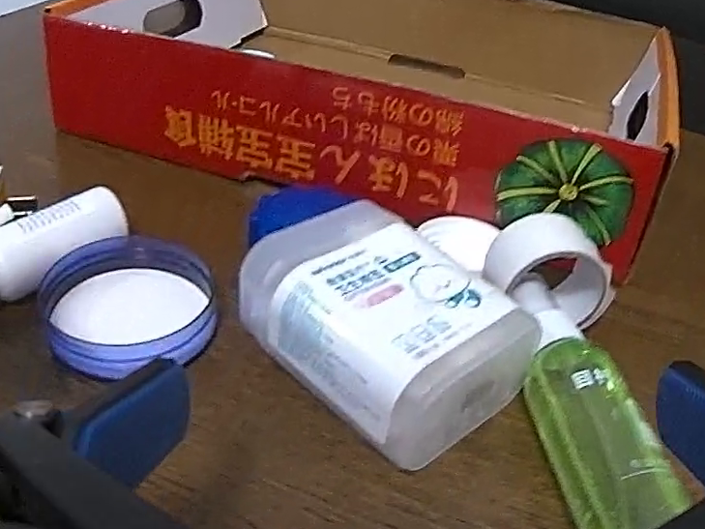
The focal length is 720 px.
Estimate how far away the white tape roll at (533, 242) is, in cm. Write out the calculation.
Physical size ≈ 5.0 cm
Opposite edges: (498, 236), (612, 290)
Size in pixels = √((612 - 498)² + (290 - 236)²) = 126 px
Distance from the camera = focal length · physical size / size in pixels = 720 · 5.0 / 126 = 28.6 cm
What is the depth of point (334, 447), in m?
0.222
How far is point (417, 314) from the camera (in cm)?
21.9
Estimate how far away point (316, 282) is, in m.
0.224
